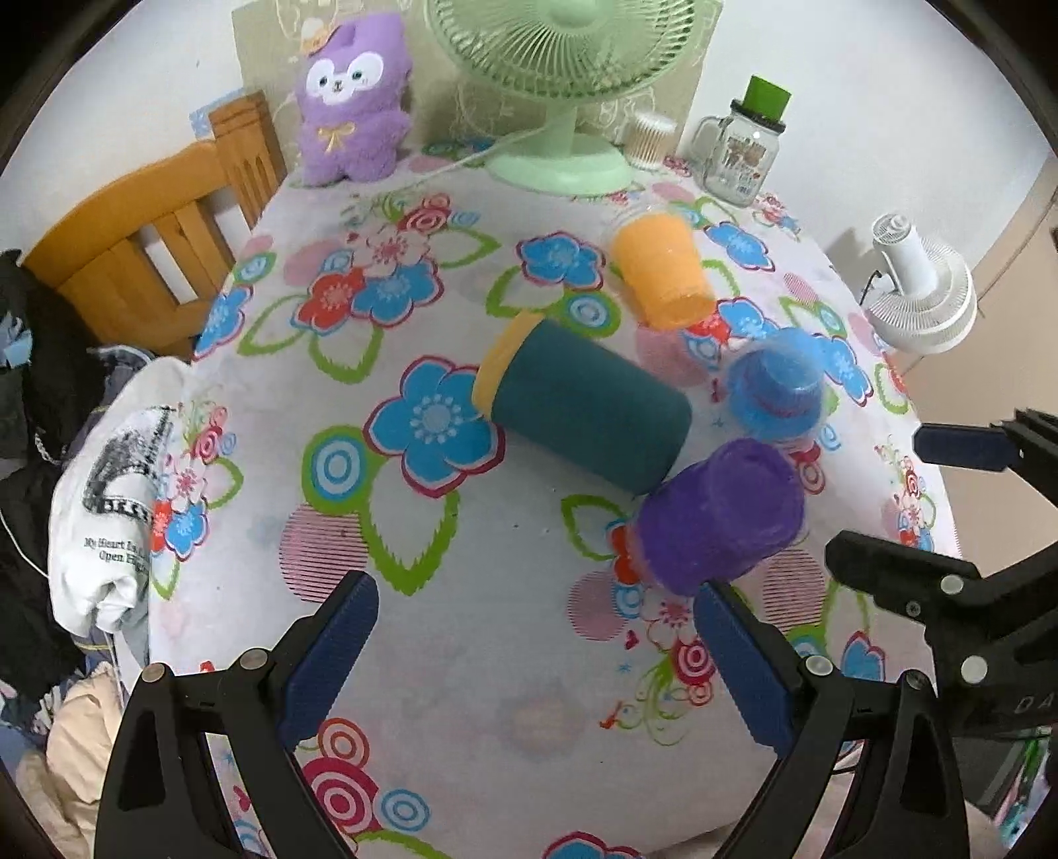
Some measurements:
Tell me whether the orange cup located at [661, 270] has to head closer to the camera or farther from the camera to reach the purple cup located at [716, 521].

closer

Answer farther or closer: relative to the camera, which way must the green fan move to reach the teal cup located at [582, 411]?

closer

Judging by depth from the camera, is the purple cup located at [716, 521] farther or closer than the blue cup located at [777, 390]?

closer

